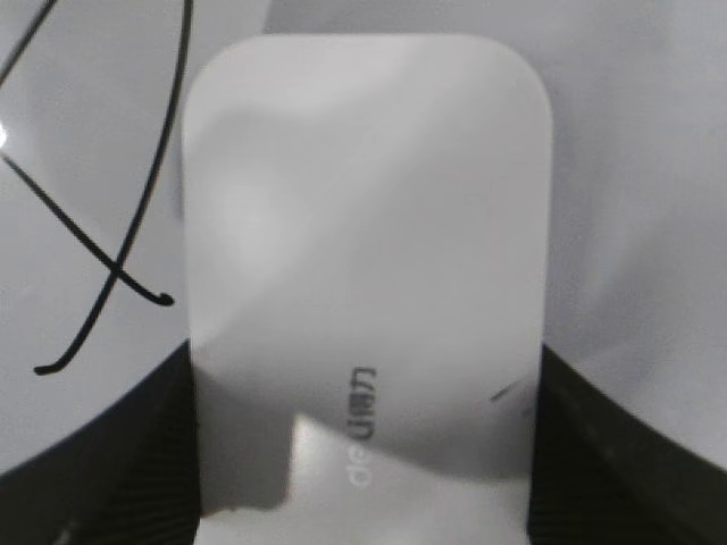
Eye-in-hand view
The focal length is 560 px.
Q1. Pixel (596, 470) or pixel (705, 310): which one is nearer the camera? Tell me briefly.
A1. In the depth comparison of pixel (596, 470) and pixel (705, 310), the closer one is pixel (596, 470).

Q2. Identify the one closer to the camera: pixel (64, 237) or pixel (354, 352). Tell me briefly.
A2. Depth-wise, of pixel (64, 237) and pixel (354, 352), the nearer is pixel (354, 352).

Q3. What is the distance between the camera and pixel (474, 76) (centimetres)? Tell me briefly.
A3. The depth of pixel (474, 76) is 8.9 centimetres.

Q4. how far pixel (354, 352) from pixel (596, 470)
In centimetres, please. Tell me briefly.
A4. The Euclidean distance from pixel (354, 352) to pixel (596, 470) measures 4.0 centimetres.

